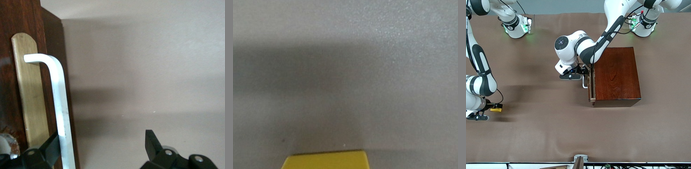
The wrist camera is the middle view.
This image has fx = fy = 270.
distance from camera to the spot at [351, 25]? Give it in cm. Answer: 15.9 cm
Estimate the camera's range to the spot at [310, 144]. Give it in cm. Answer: 16.8 cm
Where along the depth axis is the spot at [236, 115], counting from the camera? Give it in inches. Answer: 6.5 in
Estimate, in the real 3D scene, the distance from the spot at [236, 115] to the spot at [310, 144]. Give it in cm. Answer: 4.9 cm
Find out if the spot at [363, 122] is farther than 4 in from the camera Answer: Yes
